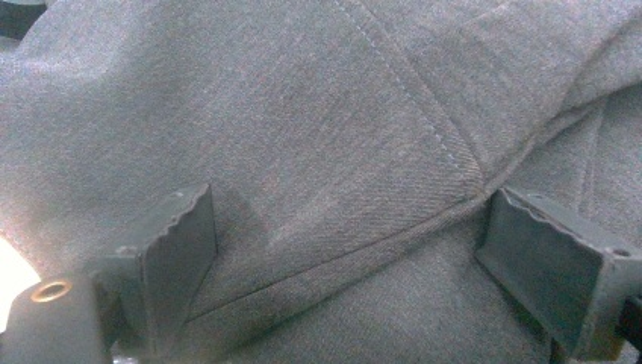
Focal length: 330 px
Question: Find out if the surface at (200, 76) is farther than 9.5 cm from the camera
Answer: yep

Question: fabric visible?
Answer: yep

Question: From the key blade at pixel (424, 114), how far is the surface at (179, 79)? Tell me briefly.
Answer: I don't see any key blade in this image.

